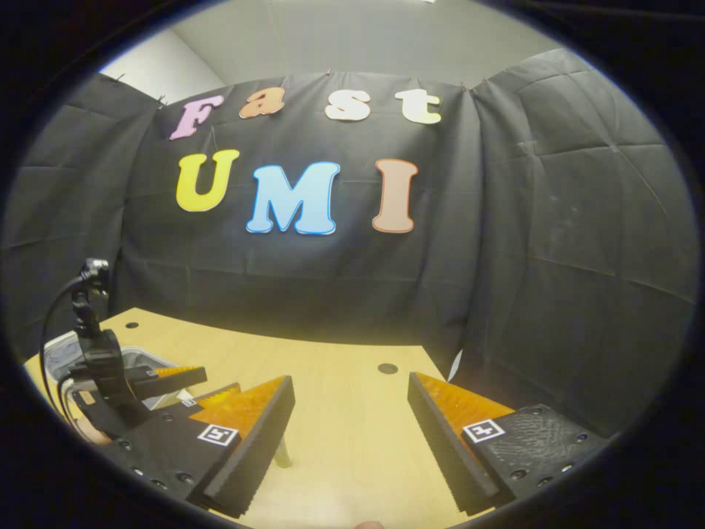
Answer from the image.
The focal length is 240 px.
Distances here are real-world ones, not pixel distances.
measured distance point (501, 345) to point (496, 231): 42 cm
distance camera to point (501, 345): 64 cm
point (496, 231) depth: 69 cm
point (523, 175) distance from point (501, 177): 9 cm
